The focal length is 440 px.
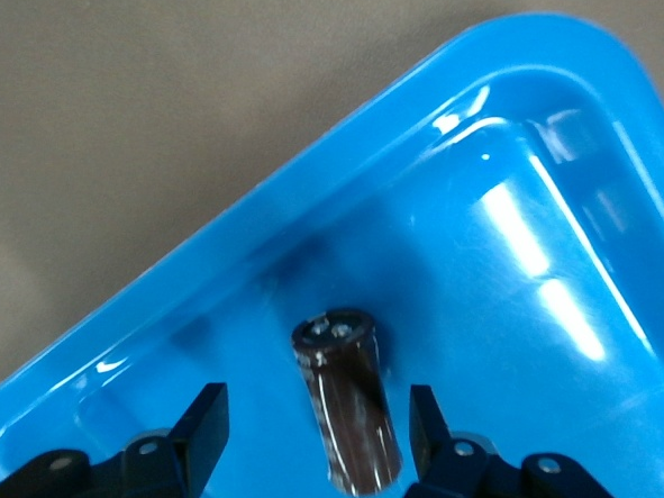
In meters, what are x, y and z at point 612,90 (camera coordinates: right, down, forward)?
(0.070, -0.039, 0.106)

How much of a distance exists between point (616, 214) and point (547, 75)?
5.1 cm

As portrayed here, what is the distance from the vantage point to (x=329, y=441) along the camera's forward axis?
148mm

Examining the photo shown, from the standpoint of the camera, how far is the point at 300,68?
142 millimetres

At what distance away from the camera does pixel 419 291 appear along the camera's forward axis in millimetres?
156

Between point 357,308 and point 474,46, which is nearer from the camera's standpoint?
point 474,46

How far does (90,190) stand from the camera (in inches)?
6.38

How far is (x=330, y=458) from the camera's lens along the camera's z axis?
0.15 m

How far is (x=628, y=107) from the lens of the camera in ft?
0.35

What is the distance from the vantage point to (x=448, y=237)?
0.15m

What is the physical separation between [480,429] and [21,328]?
19.2 cm

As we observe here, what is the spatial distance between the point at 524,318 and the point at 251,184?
0.359 ft

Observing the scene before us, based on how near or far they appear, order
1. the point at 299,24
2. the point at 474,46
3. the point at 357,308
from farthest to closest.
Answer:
the point at 357,308, the point at 299,24, the point at 474,46

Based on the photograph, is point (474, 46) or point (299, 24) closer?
point (474, 46)

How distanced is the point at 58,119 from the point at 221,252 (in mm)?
85

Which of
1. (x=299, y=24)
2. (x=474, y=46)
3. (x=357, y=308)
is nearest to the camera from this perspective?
(x=474, y=46)

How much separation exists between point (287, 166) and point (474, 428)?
129 millimetres

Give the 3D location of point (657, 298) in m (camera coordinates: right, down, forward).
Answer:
(0.108, 0.016, 0.140)

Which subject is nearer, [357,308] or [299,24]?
[299,24]

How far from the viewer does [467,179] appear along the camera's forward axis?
14.2cm

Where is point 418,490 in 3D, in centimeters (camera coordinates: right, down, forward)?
(1.8, 5.0, 8.9)

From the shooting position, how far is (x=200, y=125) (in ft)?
0.49

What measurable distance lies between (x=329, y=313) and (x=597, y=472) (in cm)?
13.0
